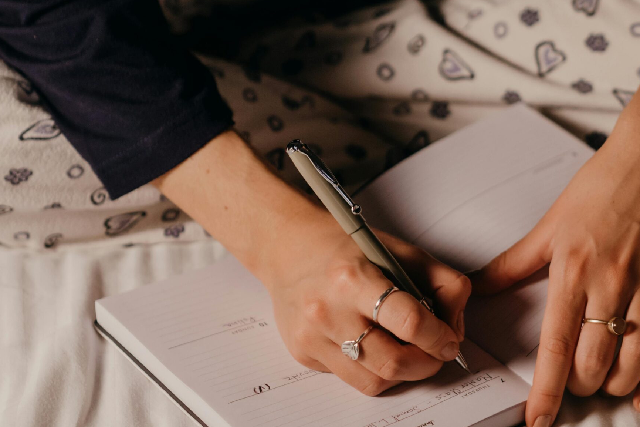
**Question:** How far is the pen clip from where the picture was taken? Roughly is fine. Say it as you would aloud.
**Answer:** three hundred ninety-seven millimetres

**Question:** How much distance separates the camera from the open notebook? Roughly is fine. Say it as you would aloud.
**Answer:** four hundred seven millimetres

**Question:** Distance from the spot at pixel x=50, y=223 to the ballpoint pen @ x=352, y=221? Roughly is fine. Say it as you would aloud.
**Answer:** two hundred twenty-two millimetres

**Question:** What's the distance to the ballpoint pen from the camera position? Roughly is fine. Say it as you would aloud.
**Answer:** four hundred eight millimetres

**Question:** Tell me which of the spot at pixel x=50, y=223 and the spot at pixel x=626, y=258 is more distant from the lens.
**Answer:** the spot at pixel x=50, y=223

